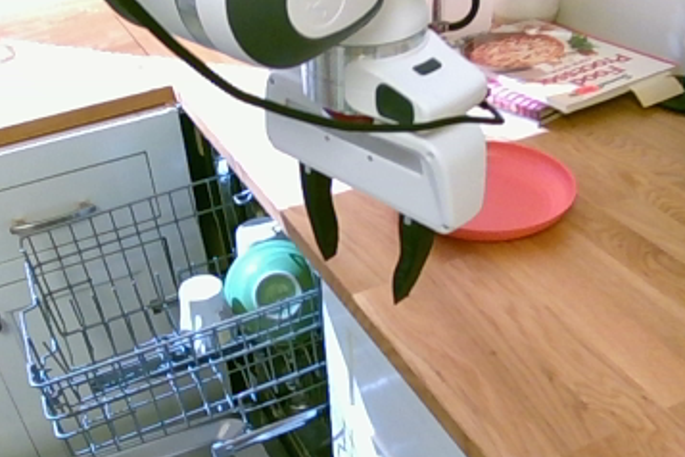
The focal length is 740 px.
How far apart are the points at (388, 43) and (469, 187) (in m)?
0.11
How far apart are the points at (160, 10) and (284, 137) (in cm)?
18.9
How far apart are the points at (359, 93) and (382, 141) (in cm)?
5.0
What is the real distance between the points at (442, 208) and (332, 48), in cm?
14.4
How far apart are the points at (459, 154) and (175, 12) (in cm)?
20.1
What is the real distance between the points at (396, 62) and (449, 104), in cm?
4.7
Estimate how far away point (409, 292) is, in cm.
62.0
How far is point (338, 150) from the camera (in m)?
0.57
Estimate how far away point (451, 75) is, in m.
0.49
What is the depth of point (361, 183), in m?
0.57
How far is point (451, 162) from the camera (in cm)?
49.0
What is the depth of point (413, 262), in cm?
59.0
